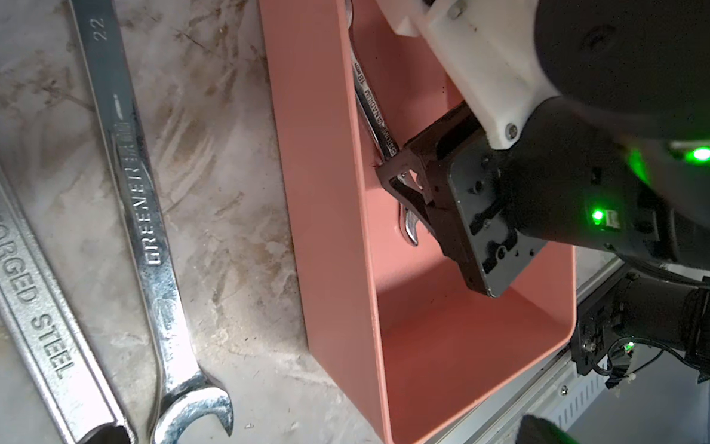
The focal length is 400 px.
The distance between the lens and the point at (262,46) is 0.21 metres.
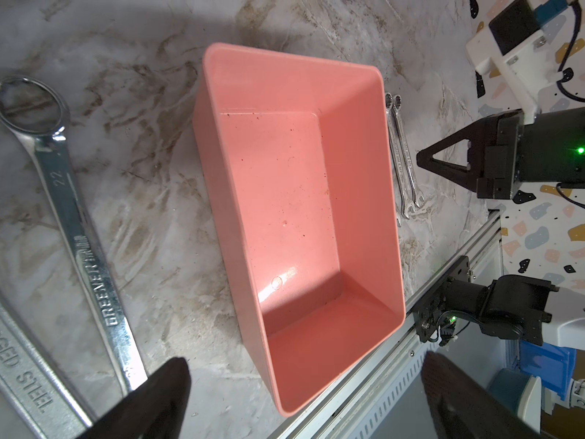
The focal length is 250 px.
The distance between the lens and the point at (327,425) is 0.31 metres.
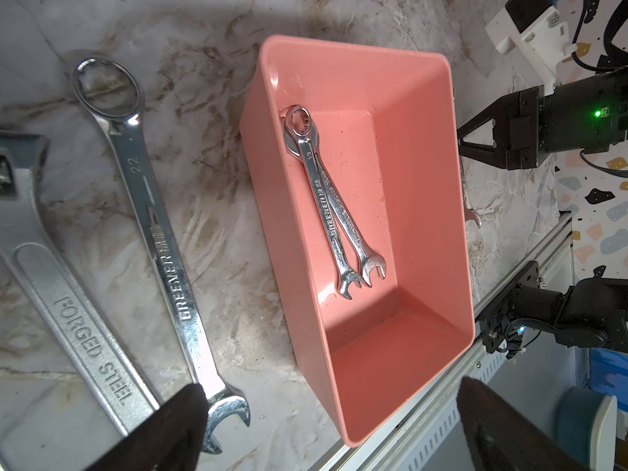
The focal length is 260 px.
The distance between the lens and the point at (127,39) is 0.18 metres.
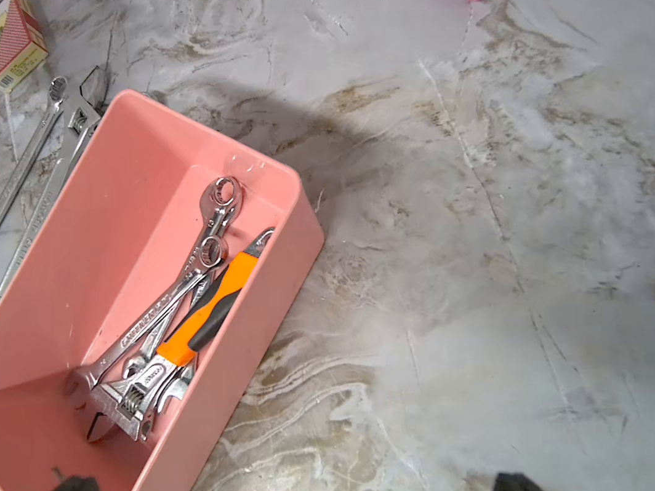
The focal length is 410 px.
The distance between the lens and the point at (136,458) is 0.29 metres.
